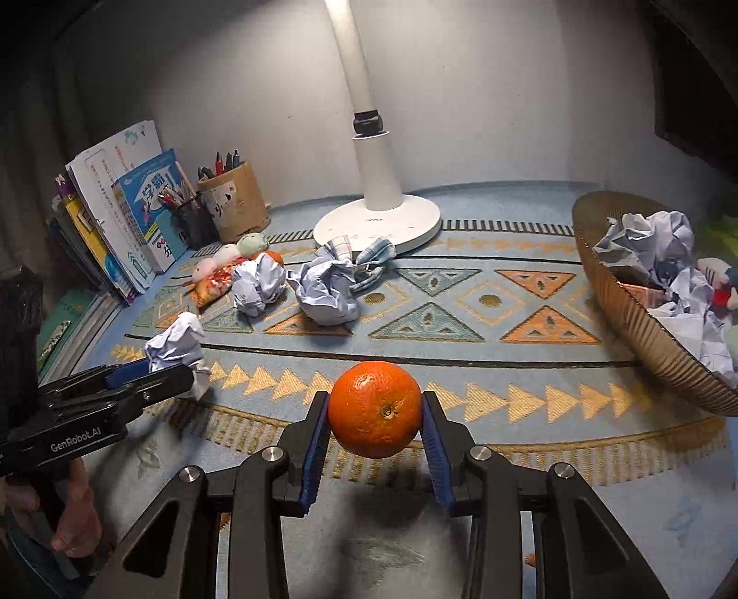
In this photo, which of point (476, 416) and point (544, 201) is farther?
point (544, 201)

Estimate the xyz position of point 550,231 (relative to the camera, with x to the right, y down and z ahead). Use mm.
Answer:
(218, -114, 281)

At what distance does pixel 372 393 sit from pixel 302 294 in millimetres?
123

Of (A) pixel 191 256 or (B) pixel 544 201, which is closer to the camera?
(B) pixel 544 201

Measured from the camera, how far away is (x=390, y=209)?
34.1cm

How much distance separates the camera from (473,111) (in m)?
0.280

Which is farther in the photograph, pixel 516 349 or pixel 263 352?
pixel 263 352

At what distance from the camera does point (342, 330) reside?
22.9cm

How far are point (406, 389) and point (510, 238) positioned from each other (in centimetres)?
25.8

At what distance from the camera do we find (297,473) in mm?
70

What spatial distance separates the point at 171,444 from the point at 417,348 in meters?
0.214

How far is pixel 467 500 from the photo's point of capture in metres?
0.061

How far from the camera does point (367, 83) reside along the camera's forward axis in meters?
0.235

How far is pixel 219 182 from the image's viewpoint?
342mm

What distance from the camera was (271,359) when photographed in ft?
0.727

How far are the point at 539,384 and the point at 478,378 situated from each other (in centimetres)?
4.3

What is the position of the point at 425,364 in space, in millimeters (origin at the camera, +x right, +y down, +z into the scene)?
(37, 27, 191)

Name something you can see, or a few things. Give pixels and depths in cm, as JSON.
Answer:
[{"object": "orange", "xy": [375, 408], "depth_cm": 10.0}]
